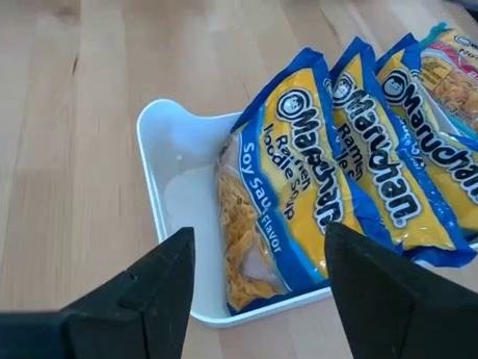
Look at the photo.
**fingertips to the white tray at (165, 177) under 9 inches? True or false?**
True

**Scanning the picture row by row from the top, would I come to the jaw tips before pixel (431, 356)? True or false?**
True

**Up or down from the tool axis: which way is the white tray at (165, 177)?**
Down

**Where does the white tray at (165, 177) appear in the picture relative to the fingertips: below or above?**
Above

